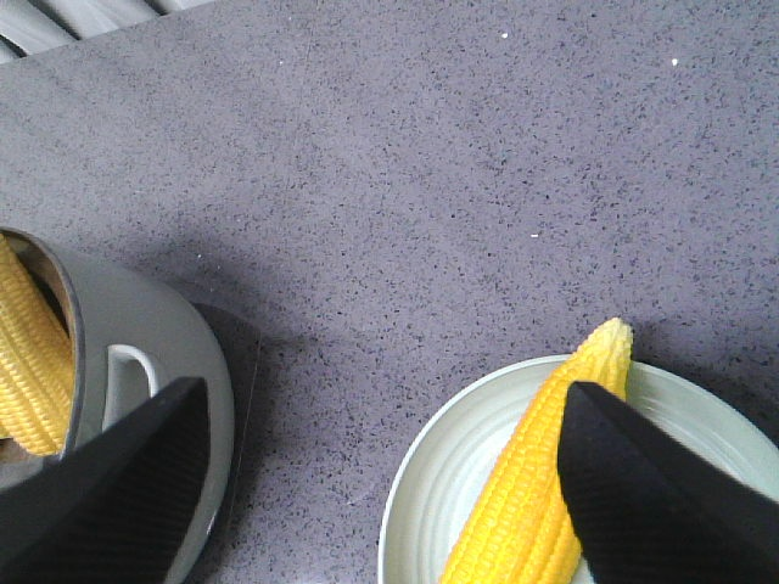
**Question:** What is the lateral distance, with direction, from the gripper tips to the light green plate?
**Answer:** Just about 1.3 inches right.

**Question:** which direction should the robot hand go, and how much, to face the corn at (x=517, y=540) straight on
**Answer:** 2.2 inches right and 5.1 inches down to line up with the corn at (x=517, y=540).

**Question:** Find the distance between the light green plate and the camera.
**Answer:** About 12.6 inches.

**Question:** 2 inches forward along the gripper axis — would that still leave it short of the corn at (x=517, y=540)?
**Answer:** yes

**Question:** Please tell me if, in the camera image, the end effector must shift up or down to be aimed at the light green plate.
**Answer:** Move the hand down.

